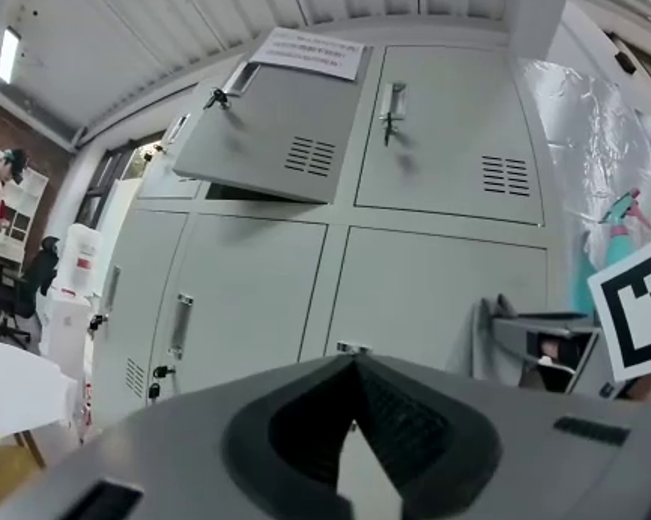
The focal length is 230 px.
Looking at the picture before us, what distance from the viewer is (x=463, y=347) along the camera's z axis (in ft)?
0.72

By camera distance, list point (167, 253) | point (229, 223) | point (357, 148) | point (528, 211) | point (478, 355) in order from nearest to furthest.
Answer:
point (478, 355), point (528, 211), point (357, 148), point (229, 223), point (167, 253)

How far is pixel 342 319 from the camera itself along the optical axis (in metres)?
0.27

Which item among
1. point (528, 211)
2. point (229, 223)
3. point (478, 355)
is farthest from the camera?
point (229, 223)

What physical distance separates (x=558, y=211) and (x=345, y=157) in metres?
0.33

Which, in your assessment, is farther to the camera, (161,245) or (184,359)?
(161,245)

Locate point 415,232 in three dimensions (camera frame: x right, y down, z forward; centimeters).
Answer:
(11.4, -3.5, 27.2)

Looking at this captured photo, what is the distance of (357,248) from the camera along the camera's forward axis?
29.0cm

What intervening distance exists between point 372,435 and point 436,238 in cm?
23.4

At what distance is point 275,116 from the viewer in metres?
0.34

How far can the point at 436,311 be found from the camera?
0.790 feet

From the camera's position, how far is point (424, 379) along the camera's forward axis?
0.264ft

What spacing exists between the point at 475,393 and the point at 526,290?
236 millimetres

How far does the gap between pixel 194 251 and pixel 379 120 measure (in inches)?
15.38

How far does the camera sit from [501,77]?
279 mm

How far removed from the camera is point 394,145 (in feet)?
1.02

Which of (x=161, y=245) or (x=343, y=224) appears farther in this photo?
(x=161, y=245)

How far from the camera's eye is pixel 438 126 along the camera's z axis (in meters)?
0.30

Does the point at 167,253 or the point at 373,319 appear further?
the point at 167,253

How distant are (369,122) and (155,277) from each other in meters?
0.49

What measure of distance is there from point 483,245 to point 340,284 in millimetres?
187

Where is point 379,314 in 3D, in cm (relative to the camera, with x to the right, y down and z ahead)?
(6.3, 6.6, 26.1)

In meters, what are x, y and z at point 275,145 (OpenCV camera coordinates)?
(-0.081, -0.179, 0.329)
